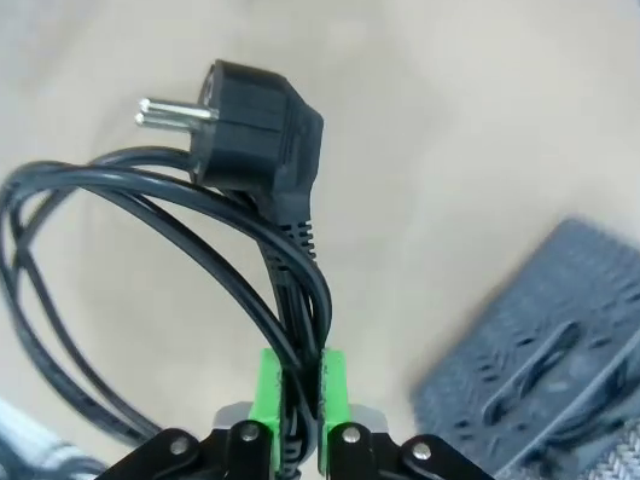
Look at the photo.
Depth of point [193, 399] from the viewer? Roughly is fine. 32 centimetres
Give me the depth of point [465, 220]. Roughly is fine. 28 centimetres
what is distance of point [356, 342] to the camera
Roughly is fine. 31 centimetres
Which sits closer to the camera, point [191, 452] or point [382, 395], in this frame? point [191, 452]
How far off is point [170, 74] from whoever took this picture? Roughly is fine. 25 centimetres
